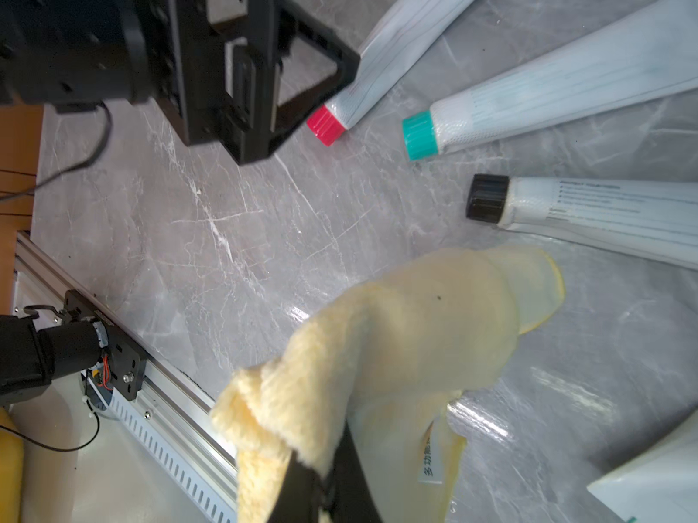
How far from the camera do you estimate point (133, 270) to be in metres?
0.363

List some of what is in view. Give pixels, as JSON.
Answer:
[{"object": "yellow cloth", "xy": [404, 345]}]

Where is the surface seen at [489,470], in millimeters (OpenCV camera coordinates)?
(96, 135, 215)

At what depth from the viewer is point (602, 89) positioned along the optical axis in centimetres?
17.3

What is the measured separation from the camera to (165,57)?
128 mm

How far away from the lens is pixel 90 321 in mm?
384

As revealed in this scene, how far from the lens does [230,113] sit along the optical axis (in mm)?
139

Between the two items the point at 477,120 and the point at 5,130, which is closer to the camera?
the point at 477,120

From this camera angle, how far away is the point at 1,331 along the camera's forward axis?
0.985 ft

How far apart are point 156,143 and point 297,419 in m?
0.384

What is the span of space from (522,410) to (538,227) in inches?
4.43

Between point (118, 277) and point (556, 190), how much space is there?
481 mm

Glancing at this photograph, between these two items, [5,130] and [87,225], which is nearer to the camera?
[87,225]

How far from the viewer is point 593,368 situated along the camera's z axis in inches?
7.51

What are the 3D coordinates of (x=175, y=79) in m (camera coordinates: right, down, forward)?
(-0.079, -0.077, 0.125)

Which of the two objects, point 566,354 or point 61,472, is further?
point 61,472

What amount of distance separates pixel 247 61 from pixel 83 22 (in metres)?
0.066

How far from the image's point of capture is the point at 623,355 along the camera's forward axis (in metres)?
0.185
